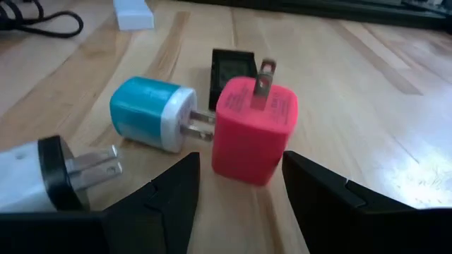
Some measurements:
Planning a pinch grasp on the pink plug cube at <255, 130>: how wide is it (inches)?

1.2 inches.

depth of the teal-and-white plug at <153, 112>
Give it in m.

0.105 meters.

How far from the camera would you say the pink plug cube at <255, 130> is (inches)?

3.5 inches.

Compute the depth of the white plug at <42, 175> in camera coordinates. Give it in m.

0.072 meters.

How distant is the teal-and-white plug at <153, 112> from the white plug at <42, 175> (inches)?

1.8 inches.

